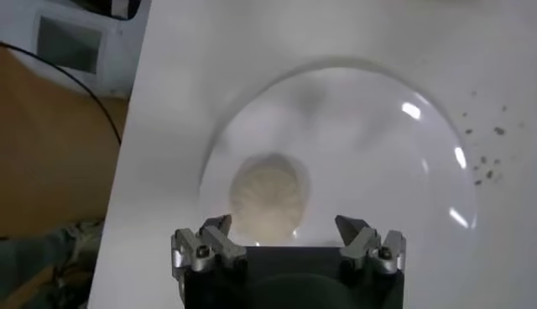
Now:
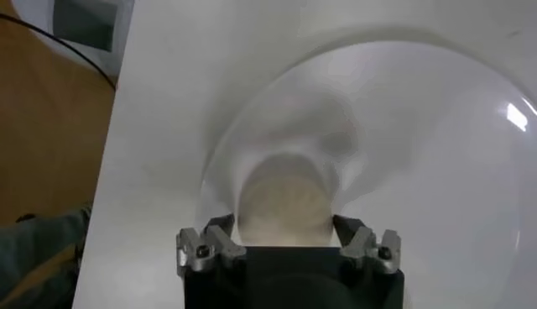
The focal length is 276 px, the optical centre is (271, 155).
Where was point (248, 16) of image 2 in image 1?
[235, 47]
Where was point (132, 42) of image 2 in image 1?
[142, 68]
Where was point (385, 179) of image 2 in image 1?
[345, 169]
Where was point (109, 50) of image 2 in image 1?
[93, 72]
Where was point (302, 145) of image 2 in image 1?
[280, 145]
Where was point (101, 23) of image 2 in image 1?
[84, 47]
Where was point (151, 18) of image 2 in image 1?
[158, 49]
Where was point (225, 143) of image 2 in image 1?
[221, 145]
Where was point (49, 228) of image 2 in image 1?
[32, 247]
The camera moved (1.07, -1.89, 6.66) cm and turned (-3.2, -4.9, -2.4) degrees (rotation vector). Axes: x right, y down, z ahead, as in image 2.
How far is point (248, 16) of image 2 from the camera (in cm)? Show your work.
Same point in image 1: (235, 47)
Lens distortion: small
Without the rotation = (235, 47) rotated by (3.2, 4.9, 2.4) degrees = (263, 29)
Parallax in x = 263 − 248 = 15 px
Pixels from centre = 263 − 271 = -8 px
Depth = (focal length × move right − pixels from centre × move ahead) ÷ parallax = (276 × 1.07 − (-8) × 6.66) ÷ 15 = (295.32 − (-53.28)) ÷ 15 = 348.6 ÷ 15 = 23.2 cm
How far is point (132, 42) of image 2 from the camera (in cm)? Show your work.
Same point in image 1: (142, 68)
Lens distortion: small
Without the rotation = (142, 68) rotated by (3.2, 4.9, 2.4) degrees = (171, 49)
Parallax in x = 171 − 132 = 39 px
Pixels from centre = 171 − 271 = -100 px
Depth = (focal length × move right − pixels from centre × move ahead) ÷ parallax = (276 × 1.07 − (-100) × 6.66) ÷ 39 = (295.32 − (-666)) ÷ 39 = 961.32 ÷ 39 = 24.6 cm
